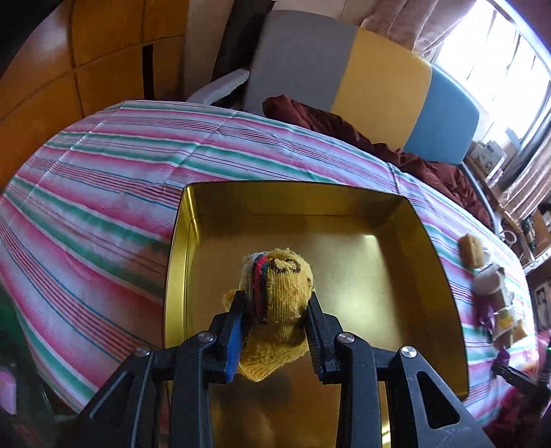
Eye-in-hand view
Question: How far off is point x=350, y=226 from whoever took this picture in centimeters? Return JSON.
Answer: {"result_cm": 25.9}

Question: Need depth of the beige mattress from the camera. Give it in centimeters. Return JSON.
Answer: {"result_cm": null}

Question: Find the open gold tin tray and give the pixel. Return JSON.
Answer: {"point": [344, 203]}

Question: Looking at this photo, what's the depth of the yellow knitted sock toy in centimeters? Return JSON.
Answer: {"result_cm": 9.8}

